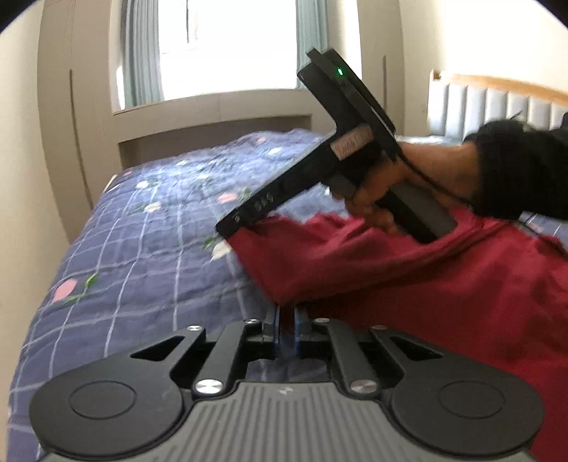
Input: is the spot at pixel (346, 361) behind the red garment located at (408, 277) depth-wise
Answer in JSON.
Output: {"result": false}
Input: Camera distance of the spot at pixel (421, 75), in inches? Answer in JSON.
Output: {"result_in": 67.2}
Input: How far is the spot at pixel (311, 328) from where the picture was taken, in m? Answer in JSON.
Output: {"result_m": 0.104}
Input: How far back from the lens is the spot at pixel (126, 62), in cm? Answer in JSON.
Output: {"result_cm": 135.4}
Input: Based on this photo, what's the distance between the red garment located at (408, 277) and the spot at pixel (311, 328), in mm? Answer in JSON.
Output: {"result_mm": 167}
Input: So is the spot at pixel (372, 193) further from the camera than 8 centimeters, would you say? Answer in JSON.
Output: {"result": true}
